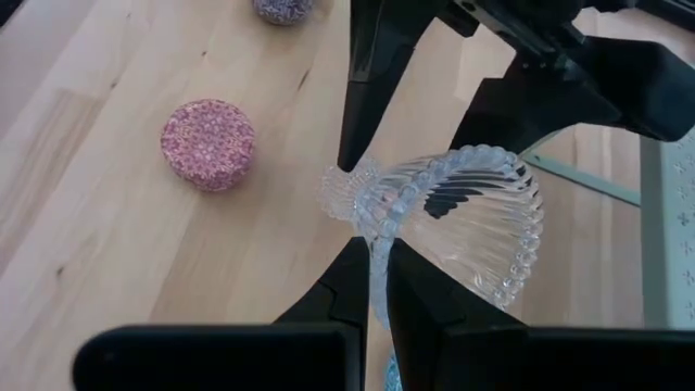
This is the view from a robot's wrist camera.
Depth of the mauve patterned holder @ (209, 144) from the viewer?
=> approximately 242 mm
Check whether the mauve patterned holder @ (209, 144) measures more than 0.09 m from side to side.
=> no
